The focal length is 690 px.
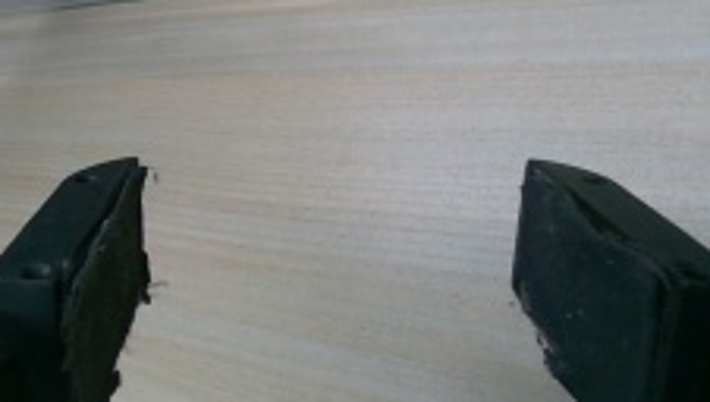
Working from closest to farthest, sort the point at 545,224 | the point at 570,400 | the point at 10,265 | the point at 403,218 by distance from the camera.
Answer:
the point at 10,265
the point at 545,224
the point at 570,400
the point at 403,218

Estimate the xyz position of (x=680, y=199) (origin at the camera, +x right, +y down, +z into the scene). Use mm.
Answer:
(61, -1, 137)

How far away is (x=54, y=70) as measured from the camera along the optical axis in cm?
24.2

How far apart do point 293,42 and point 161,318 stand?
8.6 cm

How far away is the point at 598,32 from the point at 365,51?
0.188 feet

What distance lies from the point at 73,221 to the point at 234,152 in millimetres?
110

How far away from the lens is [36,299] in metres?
0.07

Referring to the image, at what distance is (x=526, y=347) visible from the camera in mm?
137

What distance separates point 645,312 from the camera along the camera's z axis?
0.244ft

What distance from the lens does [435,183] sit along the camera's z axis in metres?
0.16

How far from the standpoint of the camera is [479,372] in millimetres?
138

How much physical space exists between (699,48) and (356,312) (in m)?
0.09

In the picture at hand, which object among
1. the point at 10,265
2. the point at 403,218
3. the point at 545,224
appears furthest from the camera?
the point at 403,218

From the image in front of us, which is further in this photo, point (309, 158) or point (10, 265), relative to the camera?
point (309, 158)

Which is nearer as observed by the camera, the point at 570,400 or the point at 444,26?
the point at 570,400

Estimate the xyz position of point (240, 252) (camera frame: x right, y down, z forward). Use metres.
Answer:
(-0.030, 0.013, 0.173)

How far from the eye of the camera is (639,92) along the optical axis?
14.9cm

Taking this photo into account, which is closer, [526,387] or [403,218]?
[526,387]

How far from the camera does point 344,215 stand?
0.543ft

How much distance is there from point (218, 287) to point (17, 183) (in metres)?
0.10

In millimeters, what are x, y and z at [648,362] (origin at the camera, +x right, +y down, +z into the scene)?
(30, 16, 75)

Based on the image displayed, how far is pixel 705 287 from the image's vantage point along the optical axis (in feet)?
0.23
